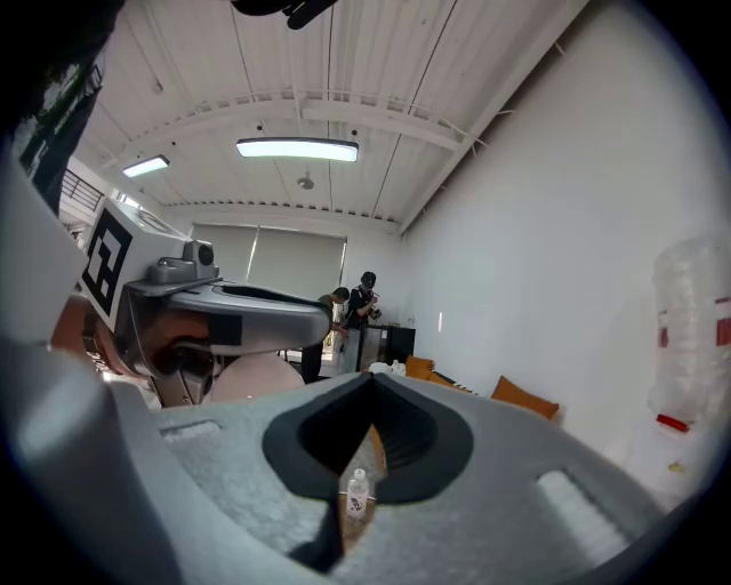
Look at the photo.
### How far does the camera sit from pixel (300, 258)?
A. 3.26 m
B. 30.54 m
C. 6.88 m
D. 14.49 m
A

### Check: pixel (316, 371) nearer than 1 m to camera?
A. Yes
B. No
B

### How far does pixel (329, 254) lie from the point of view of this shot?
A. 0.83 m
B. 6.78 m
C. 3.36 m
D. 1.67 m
C

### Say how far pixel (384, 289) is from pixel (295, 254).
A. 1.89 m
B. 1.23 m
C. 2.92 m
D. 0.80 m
A

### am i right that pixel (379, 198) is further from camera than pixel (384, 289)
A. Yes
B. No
B

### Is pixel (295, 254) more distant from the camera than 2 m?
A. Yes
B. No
A

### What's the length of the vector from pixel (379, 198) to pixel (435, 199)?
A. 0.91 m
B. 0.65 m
A

